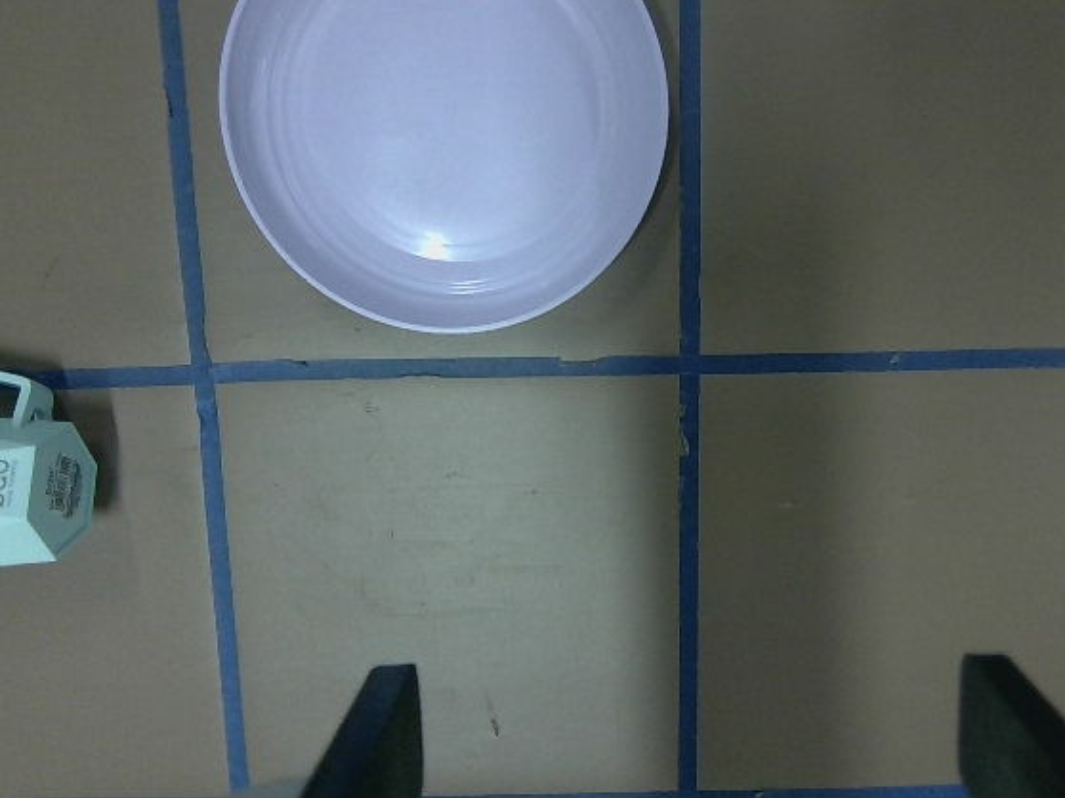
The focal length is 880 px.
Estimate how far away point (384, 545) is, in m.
0.457
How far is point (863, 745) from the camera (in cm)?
47.9
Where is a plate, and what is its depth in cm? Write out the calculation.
Pixel: (443, 113)
Endpoints: (220, 117), (668, 117)
Size in the image = 668 − 220 = 448 px
Actual size ≈ 20.2 cm
Depth = focal length × actual size / size in the image = 880 × 20.2 / 448 = 39.7 cm
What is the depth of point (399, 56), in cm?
41.2
